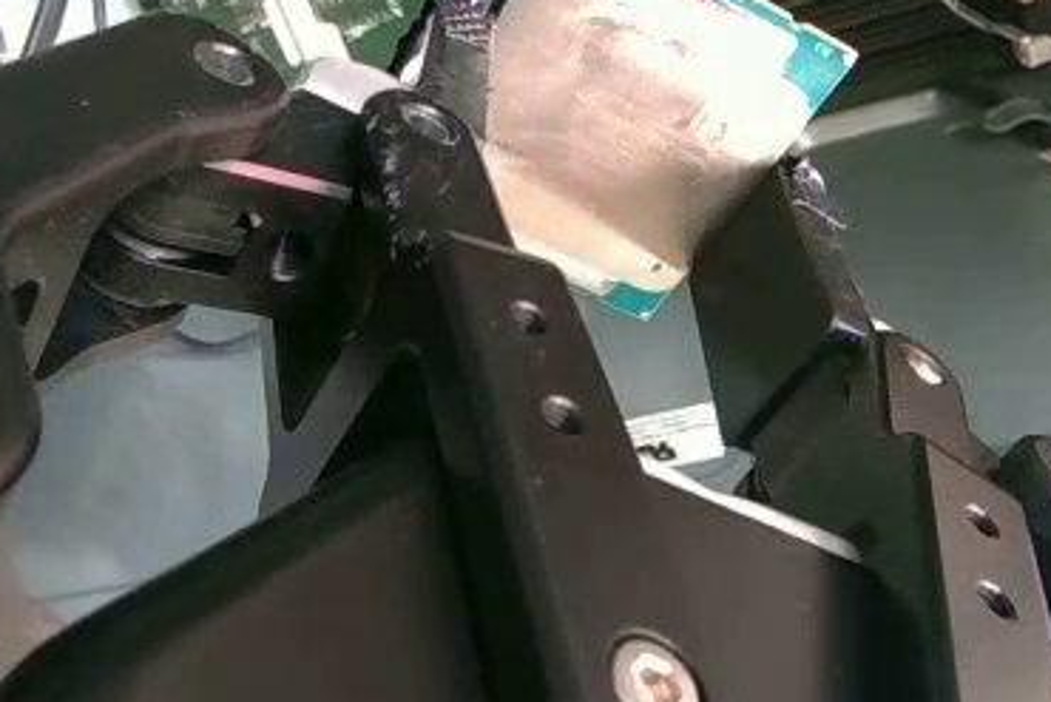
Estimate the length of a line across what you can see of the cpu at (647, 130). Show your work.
Physical size ~ 3.8 cm
Edges: (490, 44), (746, 184)
Size in the image = sqrt((746 - 490)**2 + (184 - 44)**2) = 292 px
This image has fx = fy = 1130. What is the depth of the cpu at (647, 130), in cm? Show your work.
Distance from the camera = focal length * physical size / size in the image = 1130 * 3.8 / 292 = 14.7 cm
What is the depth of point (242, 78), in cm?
10.3
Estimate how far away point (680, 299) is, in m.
0.288
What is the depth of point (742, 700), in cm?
7.2
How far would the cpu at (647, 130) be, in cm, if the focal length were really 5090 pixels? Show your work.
Distance from the camera = focal length * physical size / size in the image = 5090 * 3.8 / 292 = 66.2 cm
